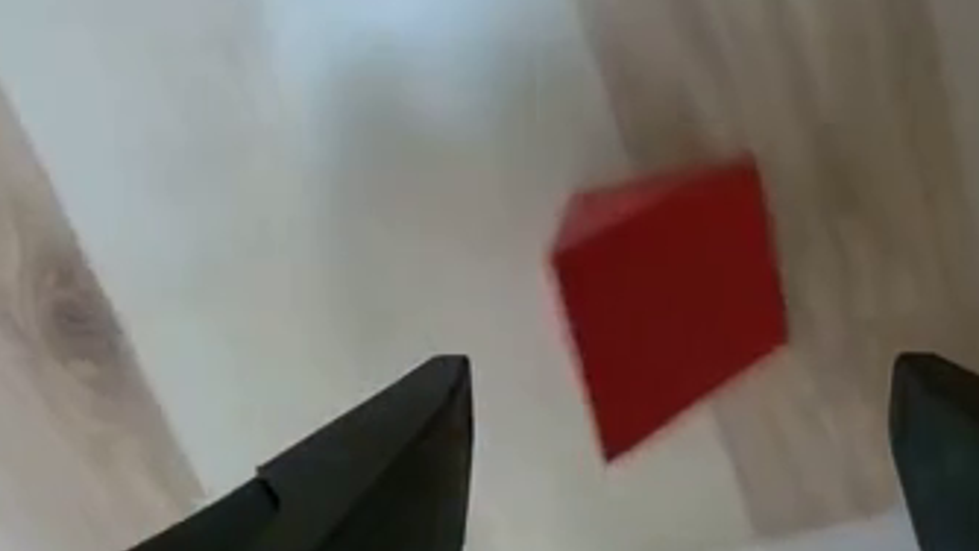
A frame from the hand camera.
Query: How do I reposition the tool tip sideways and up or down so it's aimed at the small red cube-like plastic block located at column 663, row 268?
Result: 0.001 m left; 0.009 m up
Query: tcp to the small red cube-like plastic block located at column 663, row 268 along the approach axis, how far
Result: 0.020 m
